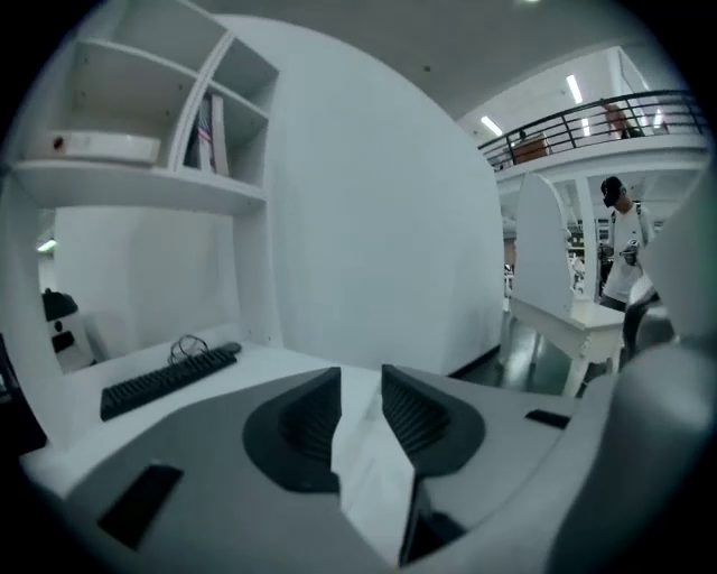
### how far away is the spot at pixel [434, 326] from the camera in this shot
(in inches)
45.6 in.

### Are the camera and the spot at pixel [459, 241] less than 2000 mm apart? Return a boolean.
True

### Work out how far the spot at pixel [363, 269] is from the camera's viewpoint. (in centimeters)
88.3 cm.

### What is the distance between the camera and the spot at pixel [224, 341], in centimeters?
53.0 cm.

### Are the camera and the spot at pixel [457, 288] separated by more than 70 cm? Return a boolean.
True

